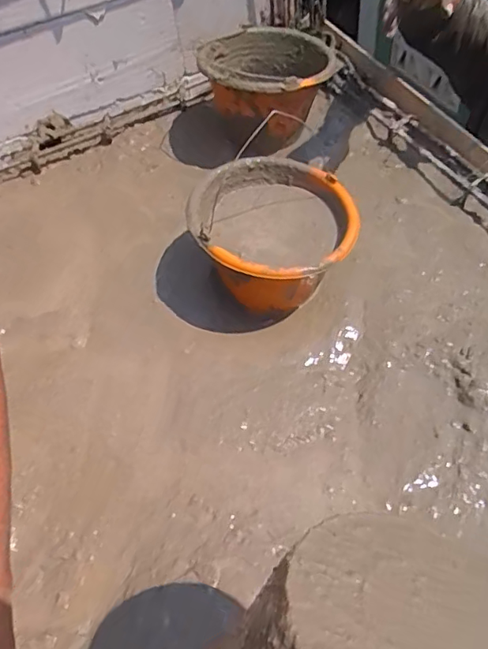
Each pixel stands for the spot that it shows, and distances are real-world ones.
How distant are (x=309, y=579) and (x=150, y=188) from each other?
3.058ft

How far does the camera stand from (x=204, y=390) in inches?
30.30

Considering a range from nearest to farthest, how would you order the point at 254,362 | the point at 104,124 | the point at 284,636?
1. the point at 284,636
2. the point at 254,362
3. the point at 104,124

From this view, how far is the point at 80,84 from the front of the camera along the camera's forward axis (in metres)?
1.07

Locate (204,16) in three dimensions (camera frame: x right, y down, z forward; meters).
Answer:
(-0.084, -0.657, 1.095)

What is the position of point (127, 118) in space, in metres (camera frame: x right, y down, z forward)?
(-0.256, -0.453, 1.138)

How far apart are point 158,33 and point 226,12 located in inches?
6.32

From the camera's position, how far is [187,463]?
72.6cm

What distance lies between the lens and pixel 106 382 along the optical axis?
0.81m

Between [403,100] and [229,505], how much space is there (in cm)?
88.1

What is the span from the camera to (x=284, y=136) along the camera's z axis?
1025 mm

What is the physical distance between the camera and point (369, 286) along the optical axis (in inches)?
33.53

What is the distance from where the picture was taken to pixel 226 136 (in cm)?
108.0

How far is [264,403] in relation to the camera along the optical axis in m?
0.75

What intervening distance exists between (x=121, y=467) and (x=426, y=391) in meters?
0.44

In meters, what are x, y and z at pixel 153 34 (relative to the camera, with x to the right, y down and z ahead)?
(-0.188, -0.605, 1.071)

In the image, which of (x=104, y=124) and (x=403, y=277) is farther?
(x=104, y=124)

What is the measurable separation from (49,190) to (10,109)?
17.6 cm

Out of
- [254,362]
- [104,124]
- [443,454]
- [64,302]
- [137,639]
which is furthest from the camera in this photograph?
[104,124]

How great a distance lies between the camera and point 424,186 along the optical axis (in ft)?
3.26

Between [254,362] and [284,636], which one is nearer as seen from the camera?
[284,636]

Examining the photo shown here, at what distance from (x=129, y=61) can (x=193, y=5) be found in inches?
6.98
